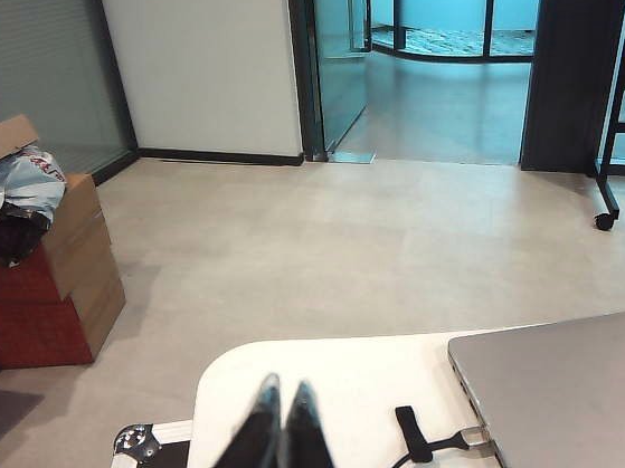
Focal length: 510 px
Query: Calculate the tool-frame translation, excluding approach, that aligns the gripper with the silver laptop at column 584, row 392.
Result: Go 18.6 centimetres right and 21.7 centimetres down.
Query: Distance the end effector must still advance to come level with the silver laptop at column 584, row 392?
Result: 19.0 centimetres.
